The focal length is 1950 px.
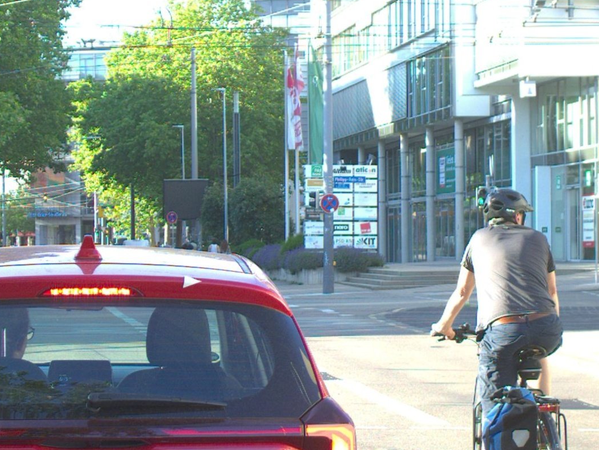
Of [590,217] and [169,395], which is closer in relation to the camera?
[169,395]

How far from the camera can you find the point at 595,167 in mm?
69669

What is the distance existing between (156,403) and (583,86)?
67.5 meters

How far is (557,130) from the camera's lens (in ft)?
249

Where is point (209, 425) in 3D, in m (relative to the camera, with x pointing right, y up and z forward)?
(-0.24, -0.52, 5.11)

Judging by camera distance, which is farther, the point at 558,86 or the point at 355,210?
the point at 558,86

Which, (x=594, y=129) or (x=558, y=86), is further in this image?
(x=558, y=86)

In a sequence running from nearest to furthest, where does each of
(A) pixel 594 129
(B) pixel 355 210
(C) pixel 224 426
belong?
(C) pixel 224 426 → (B) pixel 355 210 → (A) pixel 594 129

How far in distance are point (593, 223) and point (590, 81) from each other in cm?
639

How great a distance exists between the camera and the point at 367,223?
6903cm

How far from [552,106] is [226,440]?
7152 centimetres

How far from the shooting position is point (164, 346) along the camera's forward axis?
5.41 metres

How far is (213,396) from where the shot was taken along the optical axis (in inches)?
204

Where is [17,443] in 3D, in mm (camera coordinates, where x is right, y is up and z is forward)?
(-728, -561, 5014)

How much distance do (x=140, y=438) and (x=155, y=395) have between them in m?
0.13

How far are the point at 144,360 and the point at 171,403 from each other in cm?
18

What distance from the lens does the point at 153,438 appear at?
507 cm

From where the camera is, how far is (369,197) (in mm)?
69085

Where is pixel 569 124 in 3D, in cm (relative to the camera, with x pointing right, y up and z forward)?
(1034, 383, 7570)

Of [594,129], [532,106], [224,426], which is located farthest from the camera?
[532,106]

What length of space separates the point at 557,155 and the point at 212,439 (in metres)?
71.6

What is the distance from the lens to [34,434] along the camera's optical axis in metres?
5.07

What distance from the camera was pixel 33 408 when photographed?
5306mm
